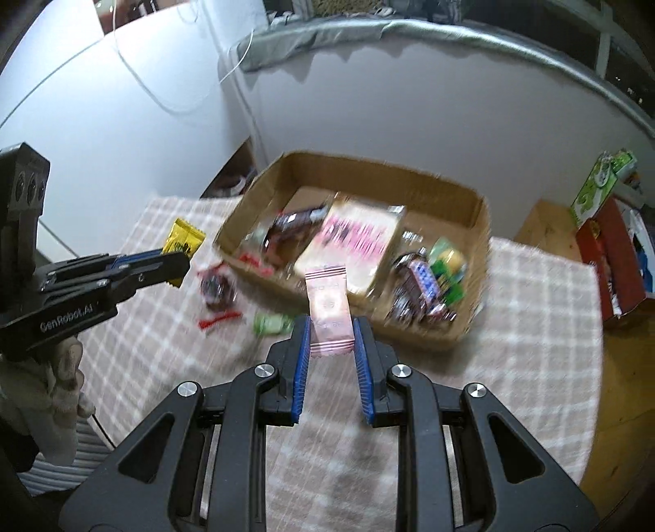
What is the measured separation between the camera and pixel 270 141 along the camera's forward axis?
0.77 meters

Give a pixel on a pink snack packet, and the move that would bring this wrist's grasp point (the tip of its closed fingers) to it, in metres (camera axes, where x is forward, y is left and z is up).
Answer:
(330,311), offset (-0.004, 0.000, 0.010)

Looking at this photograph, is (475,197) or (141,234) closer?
(475,197)

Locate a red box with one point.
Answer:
(614, 261)

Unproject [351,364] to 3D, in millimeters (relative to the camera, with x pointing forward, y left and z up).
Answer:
(225, -21, -101)

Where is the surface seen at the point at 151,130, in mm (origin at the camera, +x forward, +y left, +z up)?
(406, 394, 287)

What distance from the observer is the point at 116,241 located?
390mm

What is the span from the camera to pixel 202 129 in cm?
55.4

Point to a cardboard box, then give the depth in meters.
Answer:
[471,196], 0.240 meters

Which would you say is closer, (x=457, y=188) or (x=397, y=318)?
(x=397, y=318)

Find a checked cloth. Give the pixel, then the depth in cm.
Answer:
(532, 327), 20.2 cm

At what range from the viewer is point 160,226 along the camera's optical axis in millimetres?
383

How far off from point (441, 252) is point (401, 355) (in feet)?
0.38

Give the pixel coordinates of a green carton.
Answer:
(598, 188)

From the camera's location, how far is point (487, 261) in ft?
0.61

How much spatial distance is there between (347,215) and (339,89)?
483mm

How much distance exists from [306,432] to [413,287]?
170mm

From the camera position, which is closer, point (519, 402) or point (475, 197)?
point (519, 402)

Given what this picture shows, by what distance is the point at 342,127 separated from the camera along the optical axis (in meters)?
0.65

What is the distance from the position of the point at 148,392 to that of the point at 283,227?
0.888ft

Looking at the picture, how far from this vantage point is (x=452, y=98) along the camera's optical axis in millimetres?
465

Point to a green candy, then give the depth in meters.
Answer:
(268, 323), 0.256 meters

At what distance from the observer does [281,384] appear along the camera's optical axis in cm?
7.3
